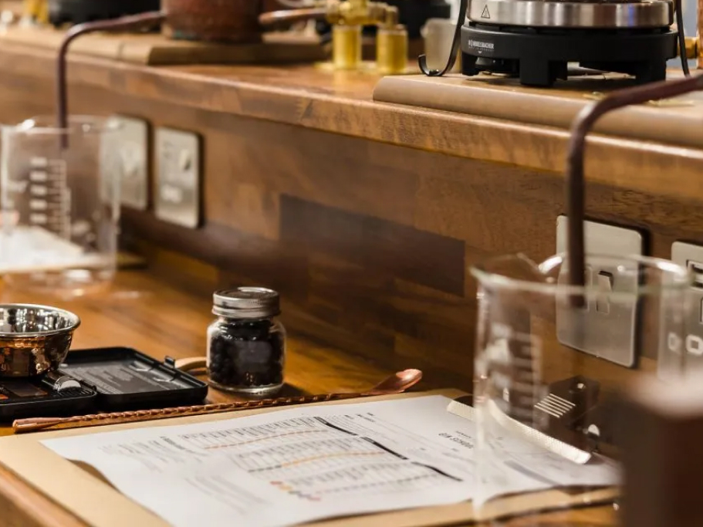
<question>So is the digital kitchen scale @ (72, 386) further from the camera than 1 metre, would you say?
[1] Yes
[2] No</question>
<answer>[1] Yes</answer>
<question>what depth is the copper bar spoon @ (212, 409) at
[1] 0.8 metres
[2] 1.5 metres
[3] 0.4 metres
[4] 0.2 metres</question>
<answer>[2] 1.5 metres</answer>
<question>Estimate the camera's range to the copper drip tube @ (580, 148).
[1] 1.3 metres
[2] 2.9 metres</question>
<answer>[1] 1.3 metres</answer>
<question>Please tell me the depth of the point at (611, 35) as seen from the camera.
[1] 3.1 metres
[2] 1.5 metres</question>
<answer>[2] 1.5 metres</answer>
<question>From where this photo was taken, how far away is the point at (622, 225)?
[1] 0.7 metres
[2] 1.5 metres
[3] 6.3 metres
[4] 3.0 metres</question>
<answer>[2] 1.5 metres</answer>
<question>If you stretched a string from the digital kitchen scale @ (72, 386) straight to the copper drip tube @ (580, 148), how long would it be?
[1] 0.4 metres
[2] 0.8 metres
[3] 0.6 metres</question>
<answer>[1] 0.4 metres</answer>
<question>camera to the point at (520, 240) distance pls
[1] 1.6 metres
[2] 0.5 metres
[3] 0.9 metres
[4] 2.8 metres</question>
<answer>[1] 1.6 metres</answer>
